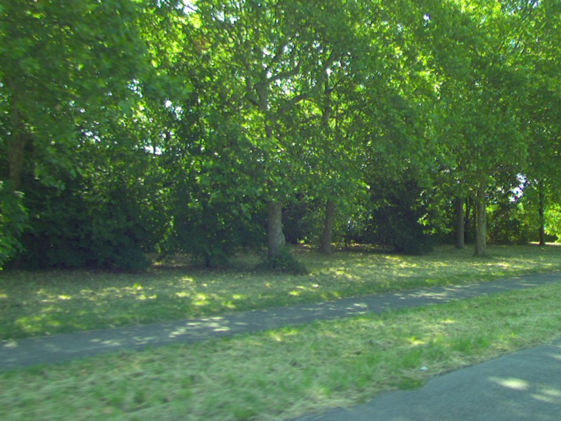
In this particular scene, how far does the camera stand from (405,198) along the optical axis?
32.0 m

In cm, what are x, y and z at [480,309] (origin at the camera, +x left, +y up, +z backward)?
(-370, -178, -1049)

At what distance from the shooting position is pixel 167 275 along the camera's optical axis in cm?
1763

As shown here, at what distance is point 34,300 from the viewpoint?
39.7 feet

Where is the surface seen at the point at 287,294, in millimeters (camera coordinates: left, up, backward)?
(-148, -1961, -13501)

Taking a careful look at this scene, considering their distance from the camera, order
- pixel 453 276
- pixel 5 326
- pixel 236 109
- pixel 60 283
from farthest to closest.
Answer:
1. pixel 453 276
2. pixel 236 109
3. pixel 60 283
4. pixel 5 326

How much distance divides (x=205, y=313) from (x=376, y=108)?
306 inches

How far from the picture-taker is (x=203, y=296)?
504 inches

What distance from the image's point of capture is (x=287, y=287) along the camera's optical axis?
1468 cm

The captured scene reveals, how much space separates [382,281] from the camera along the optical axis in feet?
55.6

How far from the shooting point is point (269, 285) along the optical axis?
14946 mm

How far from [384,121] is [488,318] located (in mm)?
8507

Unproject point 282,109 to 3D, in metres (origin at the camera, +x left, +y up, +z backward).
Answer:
(-0.05, 3.12, -18.10)

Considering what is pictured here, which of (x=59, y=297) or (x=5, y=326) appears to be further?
(x=59, y=297)

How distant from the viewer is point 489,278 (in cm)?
1923

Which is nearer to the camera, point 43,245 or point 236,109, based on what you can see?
point 236,109

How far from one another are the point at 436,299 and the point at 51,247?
1178 cm

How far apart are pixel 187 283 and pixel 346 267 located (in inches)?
312

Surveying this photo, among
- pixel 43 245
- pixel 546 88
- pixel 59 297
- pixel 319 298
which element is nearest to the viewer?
pixel 59 297

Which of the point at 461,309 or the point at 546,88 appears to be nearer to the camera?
the point at 461,309

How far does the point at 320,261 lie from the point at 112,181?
10818 mm

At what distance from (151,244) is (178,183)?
2493 mm

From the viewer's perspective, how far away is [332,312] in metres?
11.3
